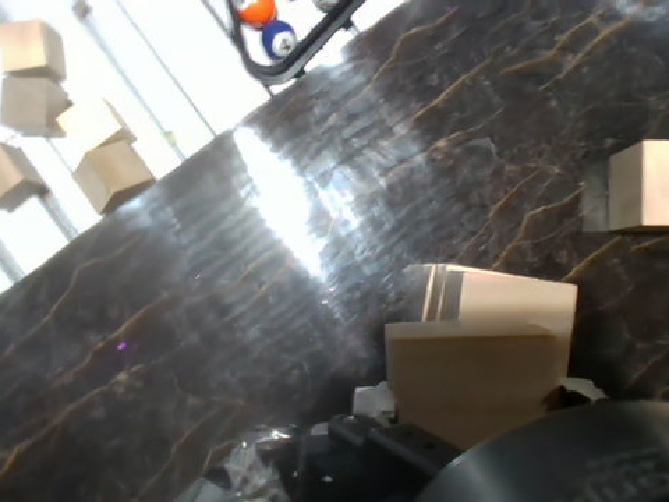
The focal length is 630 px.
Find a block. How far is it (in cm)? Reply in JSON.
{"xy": [664, 173], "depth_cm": 37.4}
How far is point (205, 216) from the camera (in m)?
0.42
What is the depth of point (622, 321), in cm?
42.2
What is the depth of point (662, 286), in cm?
42.3
